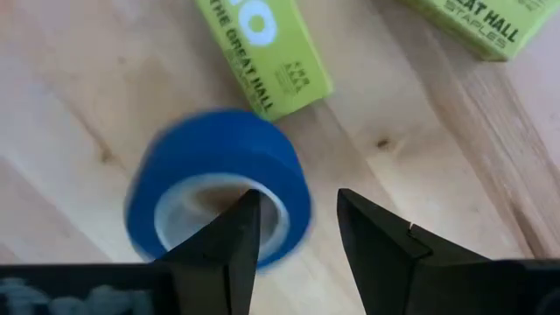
How much should the claw move across and up or down to aim at the dark blue tape roll (inches)?
left by 1.1 inches and up by 1.1 inches
Is the lime-green box at (494, 24) left or right of the gripper, and by how much (inches)?
right by 2.3 inches
As the gripper's camera sees it, which way, up or down, to aim at the lime-green box at (494, 24)?
up
